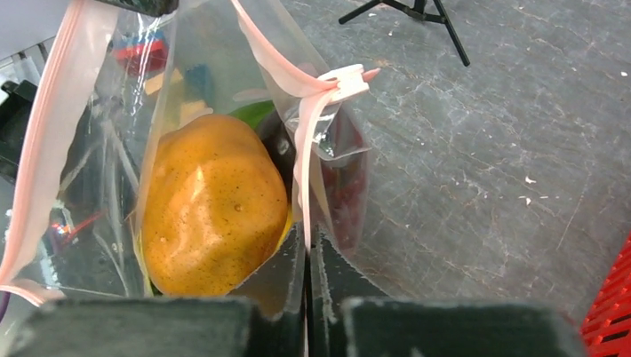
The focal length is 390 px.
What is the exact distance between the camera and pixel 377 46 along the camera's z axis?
52.3 centimetres

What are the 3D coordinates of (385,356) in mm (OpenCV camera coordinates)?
(6, 14, 31)

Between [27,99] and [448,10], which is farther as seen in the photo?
[448,10]

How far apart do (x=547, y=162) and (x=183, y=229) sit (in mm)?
408

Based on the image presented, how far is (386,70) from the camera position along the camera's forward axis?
1.646 ft

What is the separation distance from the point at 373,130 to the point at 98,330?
1.441 feet

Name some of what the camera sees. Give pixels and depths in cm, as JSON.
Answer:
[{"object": "white slider", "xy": [348, 76], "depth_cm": 12.7}]

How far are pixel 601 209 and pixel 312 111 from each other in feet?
1.293

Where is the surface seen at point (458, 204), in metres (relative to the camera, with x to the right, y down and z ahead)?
(0.149, 0.028, 0.403)

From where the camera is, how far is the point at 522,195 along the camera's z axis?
1.317 feet

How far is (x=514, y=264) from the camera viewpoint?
14.51 inches

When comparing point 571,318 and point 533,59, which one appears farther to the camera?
point 533,59

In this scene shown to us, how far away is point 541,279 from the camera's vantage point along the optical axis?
14.14 inches

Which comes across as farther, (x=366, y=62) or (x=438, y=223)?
(x=366, y=62)

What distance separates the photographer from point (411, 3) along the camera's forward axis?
1.825ft

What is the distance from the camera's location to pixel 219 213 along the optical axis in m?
0.149

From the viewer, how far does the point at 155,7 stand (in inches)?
4.39

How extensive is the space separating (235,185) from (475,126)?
1.218ft
